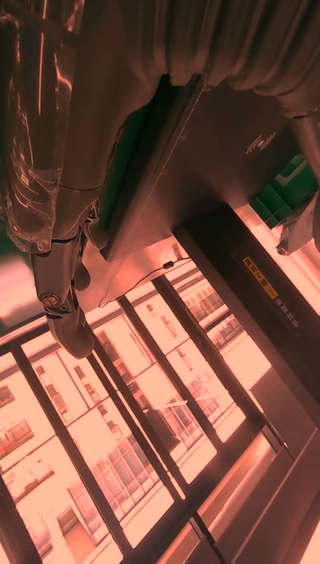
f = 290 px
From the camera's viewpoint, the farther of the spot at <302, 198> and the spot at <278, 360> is the spot at <302, 198>.
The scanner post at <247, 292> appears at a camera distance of 522 mm.
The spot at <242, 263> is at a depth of 549 mm.
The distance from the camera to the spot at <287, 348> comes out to 496 mm.
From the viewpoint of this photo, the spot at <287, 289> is 554 mm away.
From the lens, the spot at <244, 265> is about 549 mm away.
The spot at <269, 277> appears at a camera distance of 555 mm.
